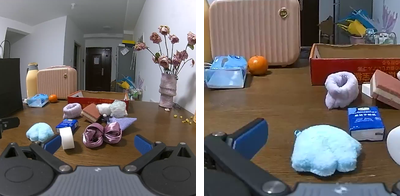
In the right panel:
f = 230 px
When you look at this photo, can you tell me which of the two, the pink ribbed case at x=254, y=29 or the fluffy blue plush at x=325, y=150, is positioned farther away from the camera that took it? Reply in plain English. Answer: Between the fluffy blue plush at x=325, y=150 and the pink ribbed case at x=254, y=29, the one that lies farther from the camera is the pink ribbed case.
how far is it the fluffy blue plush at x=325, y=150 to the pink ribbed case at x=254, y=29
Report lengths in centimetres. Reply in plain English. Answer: The segment joining the fluffy blue plush at x=325, y=150 and the pink ribbed case at x=254, y=29 has a length of 53.5 centimeters.
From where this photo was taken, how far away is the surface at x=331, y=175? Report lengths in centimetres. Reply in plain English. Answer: The surface at x=331, y=175 appears at a camera distance of 28.0 centimeters.
